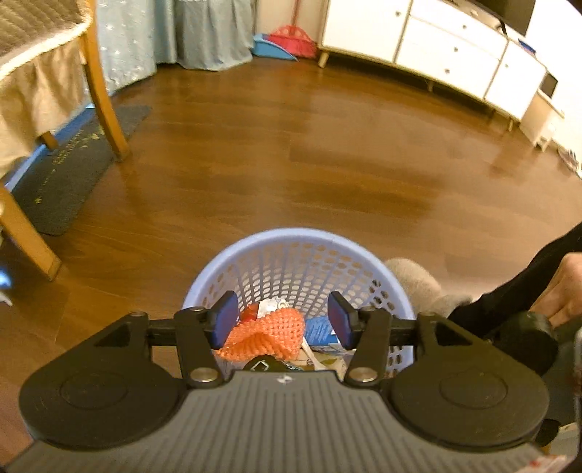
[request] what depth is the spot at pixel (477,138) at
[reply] 1037 mm
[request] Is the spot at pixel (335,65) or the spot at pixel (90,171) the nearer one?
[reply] the spot at pixel (90,171)
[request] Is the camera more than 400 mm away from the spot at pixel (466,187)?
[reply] yes
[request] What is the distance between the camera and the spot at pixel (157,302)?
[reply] 440 mm
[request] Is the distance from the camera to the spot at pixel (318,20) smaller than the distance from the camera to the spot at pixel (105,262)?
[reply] no
